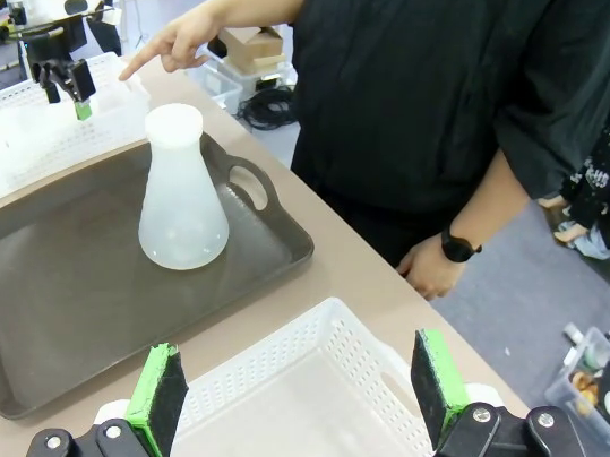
whether the point at (78, 62) is farther from the viewer than the point at (260, 40)
Answer yes or no.
No
whether the point at (24, 195) is farther from the viewer than the point at (549, 360)
Answer yes or no.
No
whether the point at (541, 263) is farther from the viewer than the point at (558, 368)
Answer yes or no.
Yes
